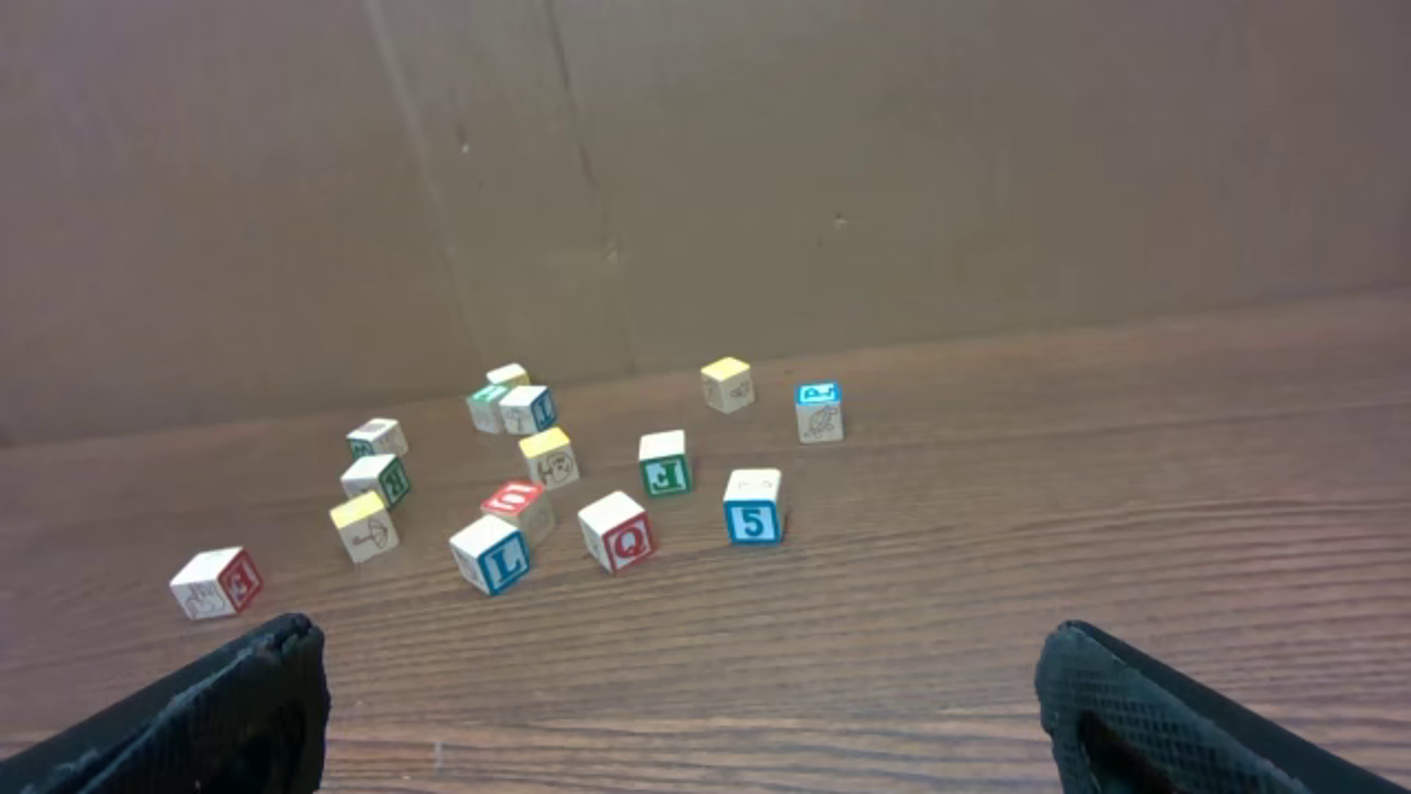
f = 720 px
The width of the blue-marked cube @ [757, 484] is 0.032 m.
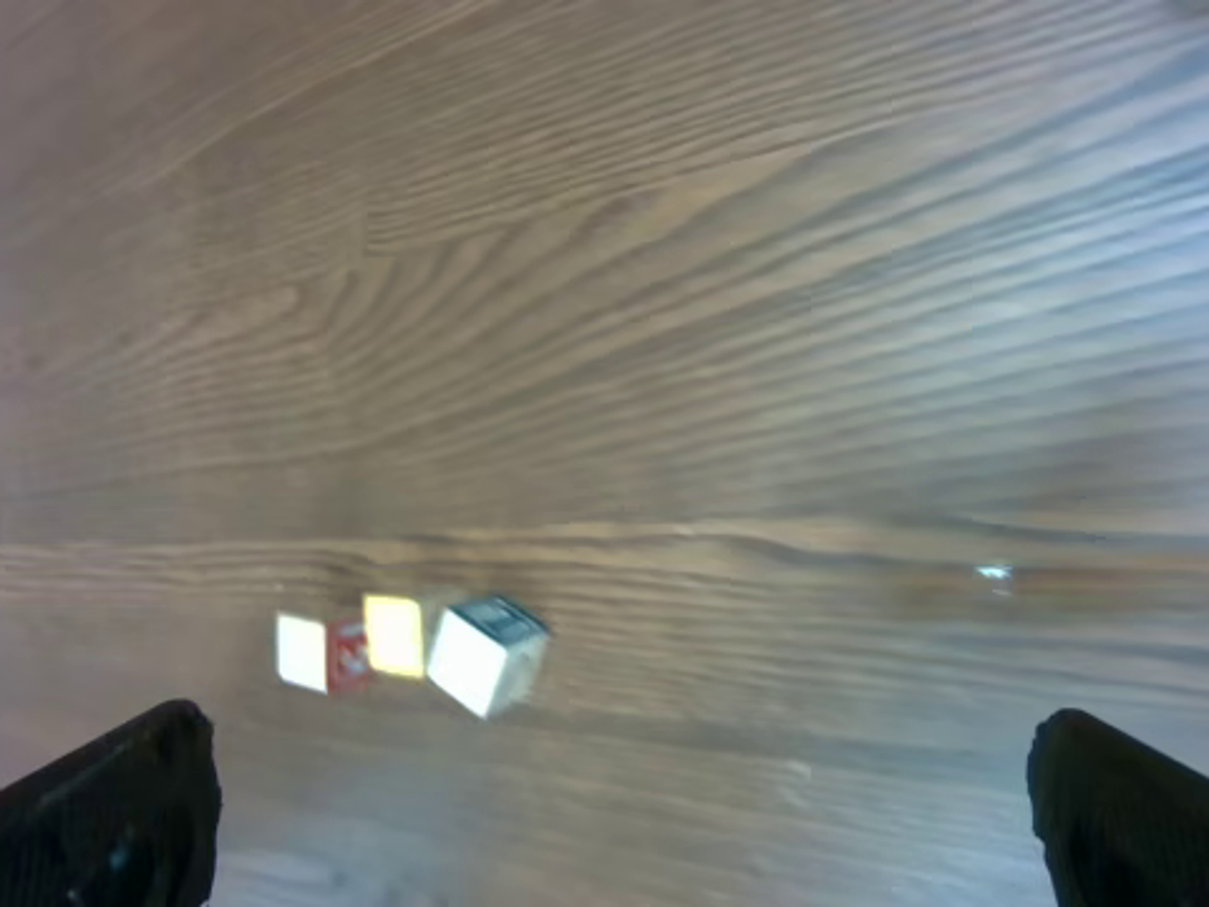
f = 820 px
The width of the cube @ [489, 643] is 0.044 m.
